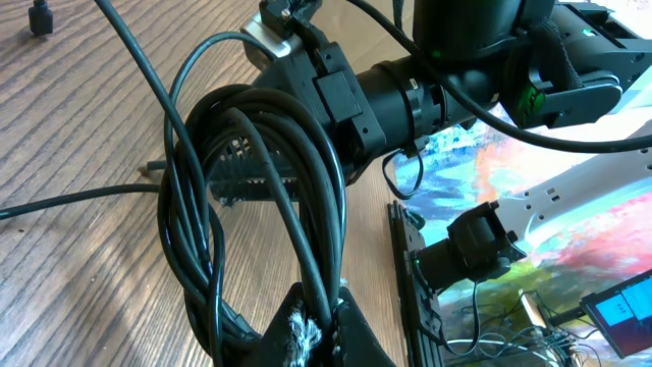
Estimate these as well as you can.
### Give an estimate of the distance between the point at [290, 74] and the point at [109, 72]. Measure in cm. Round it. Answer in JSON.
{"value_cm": 19}

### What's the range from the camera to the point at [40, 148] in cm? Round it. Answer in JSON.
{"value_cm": 20}

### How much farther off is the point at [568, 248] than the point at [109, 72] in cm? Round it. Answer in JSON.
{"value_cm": 104}

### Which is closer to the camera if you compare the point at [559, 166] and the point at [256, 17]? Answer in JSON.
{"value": "point at [256, 17]"}

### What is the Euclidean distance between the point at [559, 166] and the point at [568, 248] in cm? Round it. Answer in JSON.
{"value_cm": 46}

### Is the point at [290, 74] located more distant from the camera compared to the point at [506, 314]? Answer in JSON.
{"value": false}

